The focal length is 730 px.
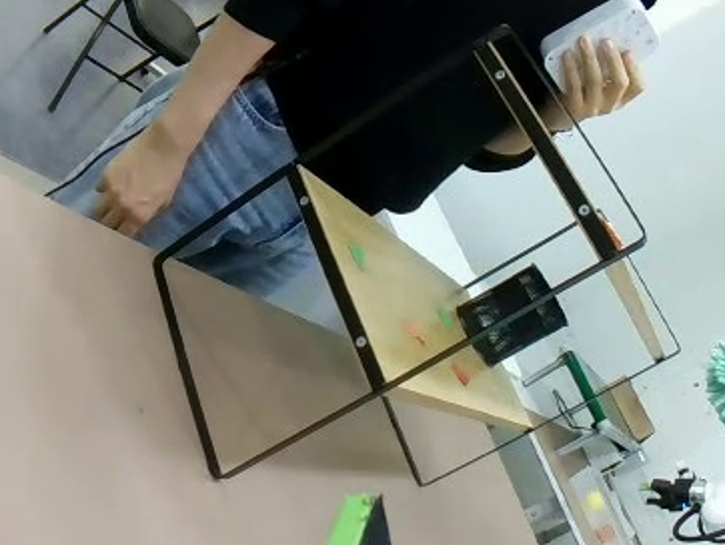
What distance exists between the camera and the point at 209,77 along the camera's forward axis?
0.74 meters

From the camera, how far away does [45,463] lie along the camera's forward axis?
475 millimetres

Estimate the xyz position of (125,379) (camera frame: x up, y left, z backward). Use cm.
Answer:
(-9.8, 22.2, -64.9)

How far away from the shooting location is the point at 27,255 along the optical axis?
0.59 meters

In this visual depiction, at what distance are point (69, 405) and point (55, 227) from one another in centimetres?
20.9

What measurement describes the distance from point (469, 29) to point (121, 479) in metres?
0.58

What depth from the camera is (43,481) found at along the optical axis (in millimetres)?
462

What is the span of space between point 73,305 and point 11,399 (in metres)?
0.16

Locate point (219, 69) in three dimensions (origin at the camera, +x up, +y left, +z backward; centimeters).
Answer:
(21.5, 15.2, -73.9)

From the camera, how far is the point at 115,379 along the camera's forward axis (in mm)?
632

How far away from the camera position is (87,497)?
0.50 m

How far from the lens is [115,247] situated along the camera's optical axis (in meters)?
0.77

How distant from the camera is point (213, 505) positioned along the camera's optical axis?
0.66m

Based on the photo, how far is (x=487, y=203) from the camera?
2.13 m

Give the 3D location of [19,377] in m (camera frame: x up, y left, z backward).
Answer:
(-0.076, 0.259, -0.501)

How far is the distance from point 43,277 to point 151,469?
194 millimetres
